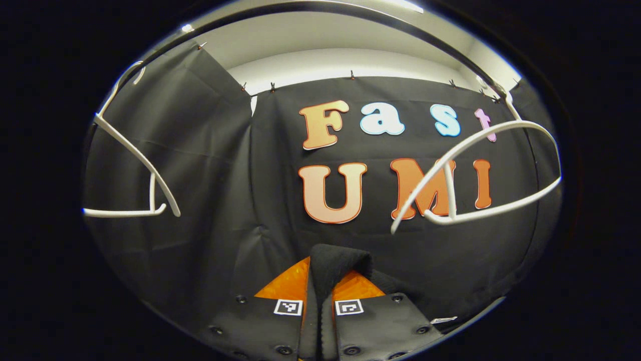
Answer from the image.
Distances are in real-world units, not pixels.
The segment joining the spot at pixel column 364, row 191 and the spot at pixel column 444, row 144 has a length of 20.5 in.
By my estimate, the spot at pixel column 273, row 160 is 31.9 in from the camera.
The z-distance from the camera to the spot at pixel column 364, row 191 is 27.0 in.
Measured from the camera, the spot at pixel column 283, row 141 sits behind the spot at pixel column 407, row 249 by 8.7 in.
Relative to the camera, the spot at pixel column 251, row 109 sits at a depth of 34.7 in.
Looking through the camera, the spot at pixel column 441, row 173 is about 23.6 in away.
Seen from the camera, the spot at pixel column 444, row 144 lies at a depth of 24.1 in.
